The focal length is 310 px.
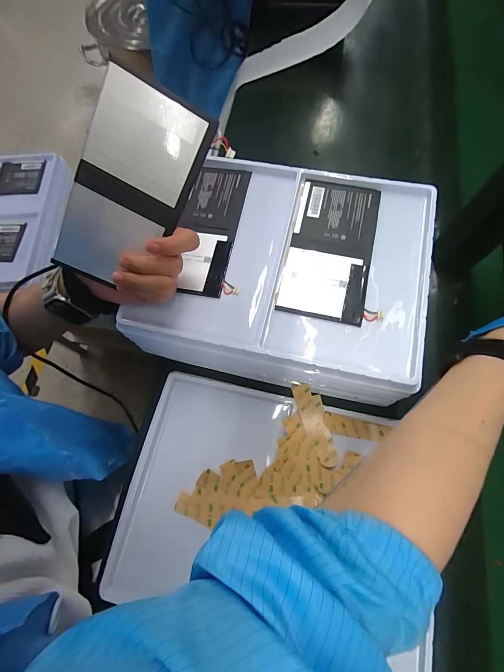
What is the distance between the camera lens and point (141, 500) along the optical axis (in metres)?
0.36

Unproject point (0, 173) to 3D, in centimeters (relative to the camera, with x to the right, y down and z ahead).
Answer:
(-55.9, -36.0, 69.2)

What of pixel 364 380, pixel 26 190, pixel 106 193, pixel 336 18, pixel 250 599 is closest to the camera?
pixel 250 599

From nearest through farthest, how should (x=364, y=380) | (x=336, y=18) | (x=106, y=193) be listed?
1. (x=106, y=193)
2. (x=364, y=380)
3. (x=336, y=18)

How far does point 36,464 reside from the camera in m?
0.23

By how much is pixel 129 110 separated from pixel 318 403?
0.34 metres

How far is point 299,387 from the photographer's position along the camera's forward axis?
1.196 feet

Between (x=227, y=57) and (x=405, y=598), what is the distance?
0.98 m

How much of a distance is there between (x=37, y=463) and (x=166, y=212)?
230 millimetres

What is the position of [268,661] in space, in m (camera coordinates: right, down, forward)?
(0.006, 0.131, 0.125)

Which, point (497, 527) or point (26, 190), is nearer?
point (497, 527)

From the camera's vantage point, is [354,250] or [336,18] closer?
[354,250]

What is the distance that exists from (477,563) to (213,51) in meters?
1.03

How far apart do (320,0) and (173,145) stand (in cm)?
67.6

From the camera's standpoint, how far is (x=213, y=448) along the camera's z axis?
39.8 cm

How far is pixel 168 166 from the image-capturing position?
27.1 centimetres

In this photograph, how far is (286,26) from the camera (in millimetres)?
676

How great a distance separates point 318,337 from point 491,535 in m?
0.28

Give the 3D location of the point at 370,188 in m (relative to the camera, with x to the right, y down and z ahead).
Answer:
(0.141, -0.176, 0.371)

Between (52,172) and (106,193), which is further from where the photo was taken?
(52,172)

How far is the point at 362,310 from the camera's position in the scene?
1.076 ft

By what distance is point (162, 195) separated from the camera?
0.28 meters

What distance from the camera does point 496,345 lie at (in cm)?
26.7
